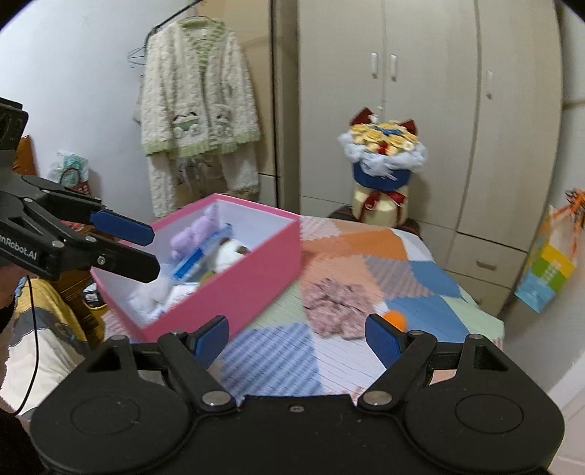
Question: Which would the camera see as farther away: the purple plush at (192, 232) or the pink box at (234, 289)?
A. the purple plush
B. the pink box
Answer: A. the purple plush

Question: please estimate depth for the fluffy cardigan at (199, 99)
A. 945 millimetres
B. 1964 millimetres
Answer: A. 945 millimetres

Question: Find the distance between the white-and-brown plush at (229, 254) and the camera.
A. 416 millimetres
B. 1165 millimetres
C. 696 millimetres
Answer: A. 416 millimetres

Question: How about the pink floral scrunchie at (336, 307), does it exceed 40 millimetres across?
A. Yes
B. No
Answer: A. Yes

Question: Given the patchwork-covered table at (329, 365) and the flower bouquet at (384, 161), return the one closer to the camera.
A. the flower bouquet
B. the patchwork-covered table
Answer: B. the patchwork-covered table

